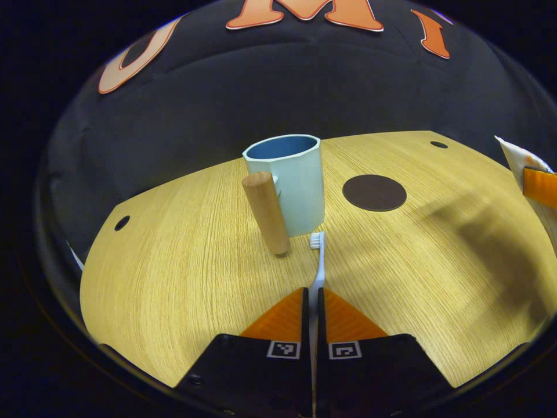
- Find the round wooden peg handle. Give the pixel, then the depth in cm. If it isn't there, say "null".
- [267, 212], 15.6 cm
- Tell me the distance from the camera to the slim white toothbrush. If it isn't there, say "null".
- About 17.0 cm.
